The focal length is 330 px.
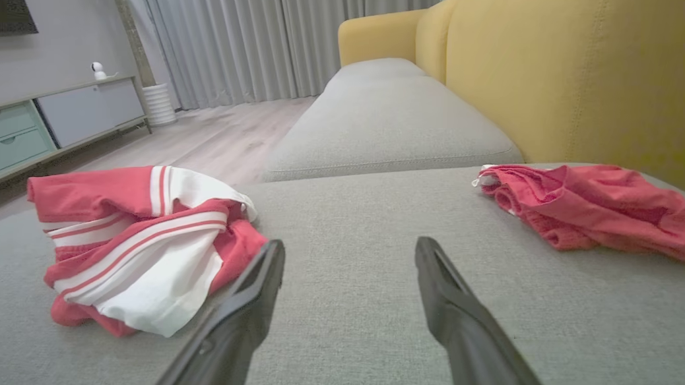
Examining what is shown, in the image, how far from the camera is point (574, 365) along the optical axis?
7.07 inches

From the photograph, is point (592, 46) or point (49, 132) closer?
point (592, 46)

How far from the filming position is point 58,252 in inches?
9.66

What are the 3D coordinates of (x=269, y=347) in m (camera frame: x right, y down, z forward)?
(-0.050, 0.107, 0.214)

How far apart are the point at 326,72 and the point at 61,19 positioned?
2309 mm

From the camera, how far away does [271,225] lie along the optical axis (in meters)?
0.353

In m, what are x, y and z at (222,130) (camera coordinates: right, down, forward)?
(-0.969, -0.501, 2.683)

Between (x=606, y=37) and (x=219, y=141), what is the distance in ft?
7.461

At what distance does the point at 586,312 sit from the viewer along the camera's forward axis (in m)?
0.210

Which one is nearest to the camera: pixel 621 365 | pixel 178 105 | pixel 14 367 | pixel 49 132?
pixel 621 365

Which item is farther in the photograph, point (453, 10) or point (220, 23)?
point (220, 23)

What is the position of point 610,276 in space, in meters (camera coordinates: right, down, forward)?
(0.206, 0.064, 0.237)

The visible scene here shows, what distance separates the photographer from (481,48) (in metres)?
0.980

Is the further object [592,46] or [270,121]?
[270,121]

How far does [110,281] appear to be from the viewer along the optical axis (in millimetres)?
240

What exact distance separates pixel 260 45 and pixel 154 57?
3.662 ft

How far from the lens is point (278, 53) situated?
144.23 inches

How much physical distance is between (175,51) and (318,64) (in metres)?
1.597

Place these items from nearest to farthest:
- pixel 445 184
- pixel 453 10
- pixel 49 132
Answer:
1. pixel 445 184
2. pixel 453 10
3. pixel 49 132

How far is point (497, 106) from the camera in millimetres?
827

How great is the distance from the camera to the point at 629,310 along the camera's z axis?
20.9 cm

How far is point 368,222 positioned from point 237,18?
12.727 ft

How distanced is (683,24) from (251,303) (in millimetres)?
686
